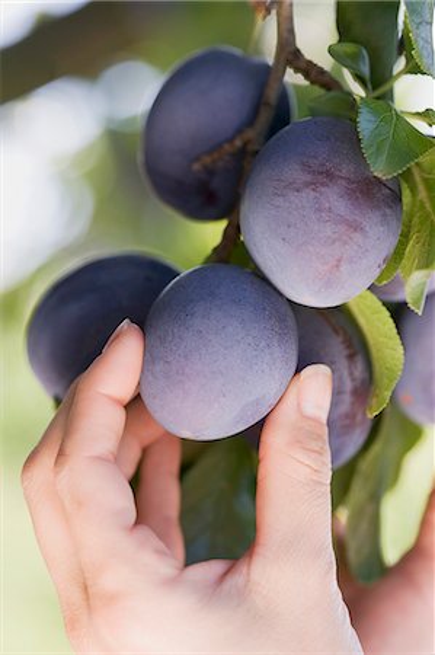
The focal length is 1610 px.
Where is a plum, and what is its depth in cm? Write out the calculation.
Position in the image: (319, 213)
Edges: (304, 120), (333, 306)
Apparent size = sqrt((333 - 304)**2 + (306 - 120)**2) = 188 px
True size ~ 5.3 cm
Depth = focal length * true size / apparent size = 1610 * 5.3 / 188 = 45.4 cm
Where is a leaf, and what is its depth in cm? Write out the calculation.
Position in the image: (374, 492)
Edges: (355, 577), (396, 408)
Apparent size = sqrt((396 - 355)**2 + (577 - 408)**2) = 174 px
True size ~ 6.1 cm
Depth = focal length * true size / apparent size = 1610 * 6.1 / 174 = 56.4 cm
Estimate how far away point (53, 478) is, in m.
0.475
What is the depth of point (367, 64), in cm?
49.5
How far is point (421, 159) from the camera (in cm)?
45.5
